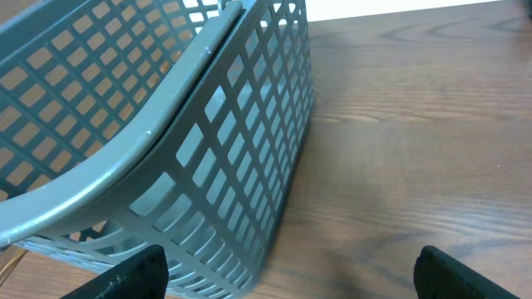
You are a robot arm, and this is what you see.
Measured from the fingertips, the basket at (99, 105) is 41.1 cm away.
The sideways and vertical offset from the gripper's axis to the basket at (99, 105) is 25.3 cm to the left and 4.7 cm down.
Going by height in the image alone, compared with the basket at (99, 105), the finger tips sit lower.
